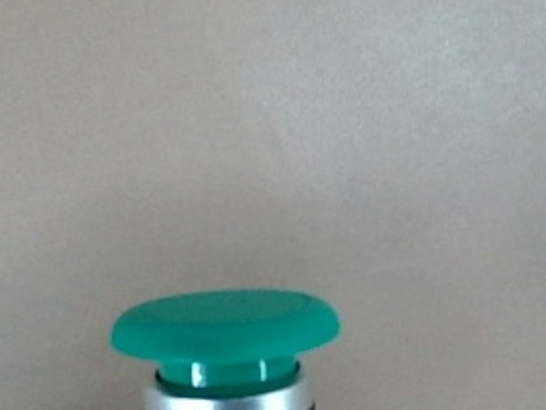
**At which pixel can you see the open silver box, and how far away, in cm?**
I can't answer that: there isn't an open silver box in the photo.

**From the camera, how far is the button at (227,406)? Roughly is fine.**
13 cm

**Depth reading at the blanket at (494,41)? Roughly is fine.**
This photo doesn't show any blanket.

**Distance of point (9,404) relative to point (229,202)? Roughly is fine.**
13 cm

**Can you tell how far point (119,111) is from the camera? Roughly is fine.**
33 cm

